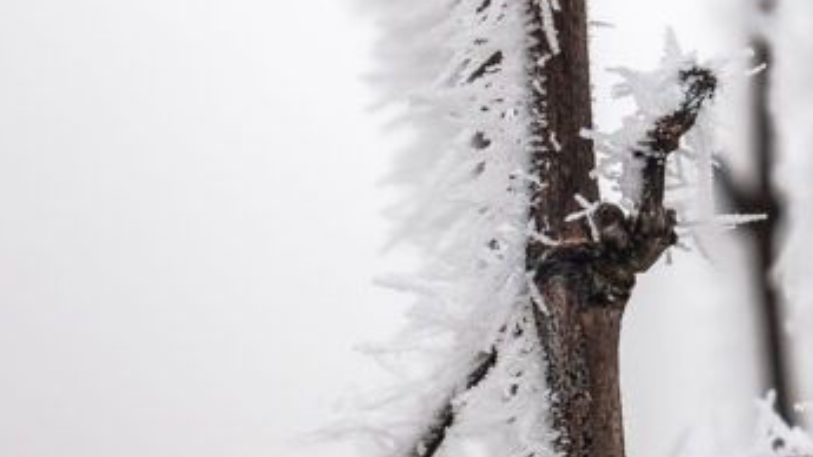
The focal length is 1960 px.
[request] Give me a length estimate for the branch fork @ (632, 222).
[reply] 2.6 cm
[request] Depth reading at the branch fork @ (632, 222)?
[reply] 20.4 cm
